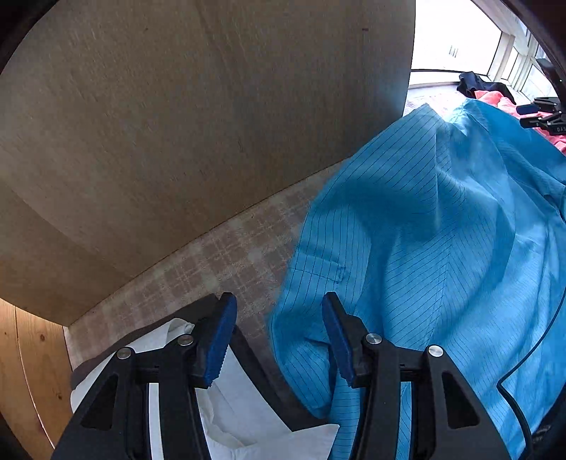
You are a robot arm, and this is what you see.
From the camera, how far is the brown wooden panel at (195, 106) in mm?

112 mm

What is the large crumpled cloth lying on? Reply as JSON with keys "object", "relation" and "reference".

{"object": "large crumpled cloth", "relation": "on", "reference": "checked surface"}

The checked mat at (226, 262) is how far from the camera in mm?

211 mm

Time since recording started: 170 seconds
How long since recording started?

170 seconds

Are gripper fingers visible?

Yes, black gripper fingers are visible at the bottom of the photo.

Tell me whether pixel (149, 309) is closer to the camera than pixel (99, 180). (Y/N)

N

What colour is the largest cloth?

The largest cloth is blue.

